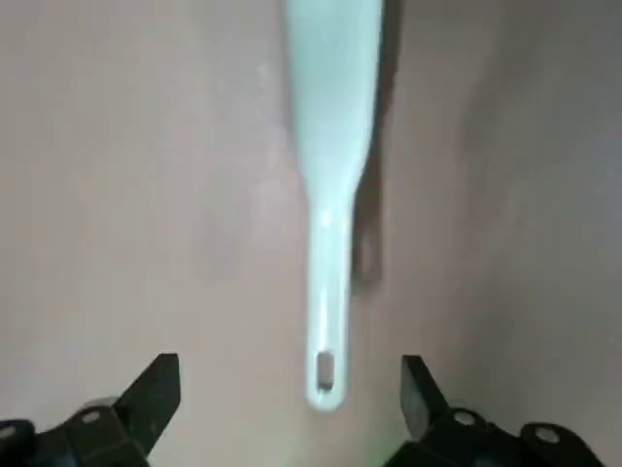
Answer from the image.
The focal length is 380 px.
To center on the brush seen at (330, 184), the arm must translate right.
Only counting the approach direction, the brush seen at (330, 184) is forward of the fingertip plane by 0.05 metres.
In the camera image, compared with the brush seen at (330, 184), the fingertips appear lower.
